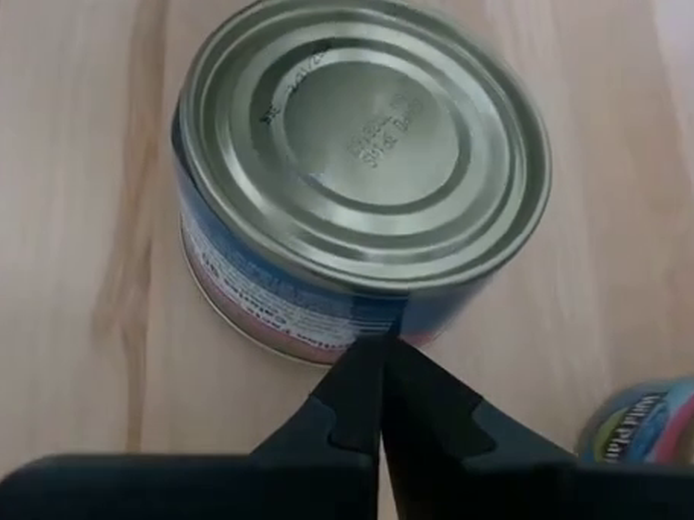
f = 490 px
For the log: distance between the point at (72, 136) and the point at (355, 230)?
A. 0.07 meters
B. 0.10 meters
B. 0.10 meters
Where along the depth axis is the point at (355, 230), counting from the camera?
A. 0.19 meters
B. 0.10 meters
B. 0.10 meters
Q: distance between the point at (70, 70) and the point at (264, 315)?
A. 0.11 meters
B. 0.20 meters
A. 0.11 meters
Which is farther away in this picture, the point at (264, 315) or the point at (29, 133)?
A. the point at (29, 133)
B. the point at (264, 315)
A. the point at (29, 133)
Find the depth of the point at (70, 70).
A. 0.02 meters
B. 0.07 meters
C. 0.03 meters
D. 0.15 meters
D. 0.15 meters
